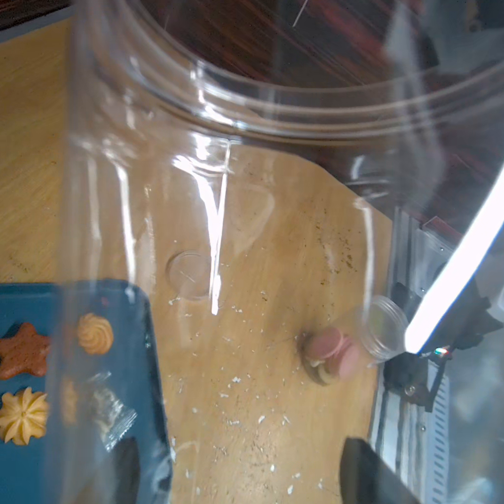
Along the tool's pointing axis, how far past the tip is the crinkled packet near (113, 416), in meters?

about 0.165 m

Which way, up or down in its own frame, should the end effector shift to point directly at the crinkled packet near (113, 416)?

down

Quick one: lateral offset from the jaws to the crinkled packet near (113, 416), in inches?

left: 4.5 in

